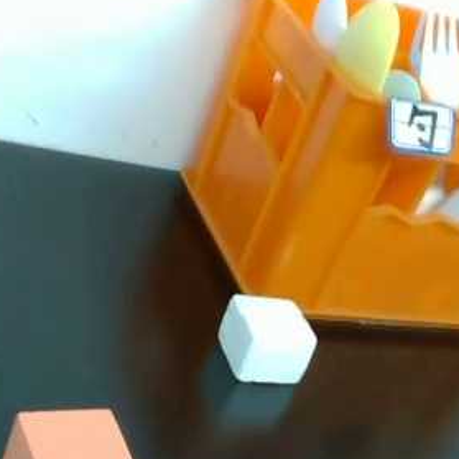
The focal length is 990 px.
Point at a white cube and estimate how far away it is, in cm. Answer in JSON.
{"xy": [267, 338], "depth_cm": 47.9}
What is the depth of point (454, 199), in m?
0.533
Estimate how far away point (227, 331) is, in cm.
49.9
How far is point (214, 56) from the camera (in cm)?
58.8
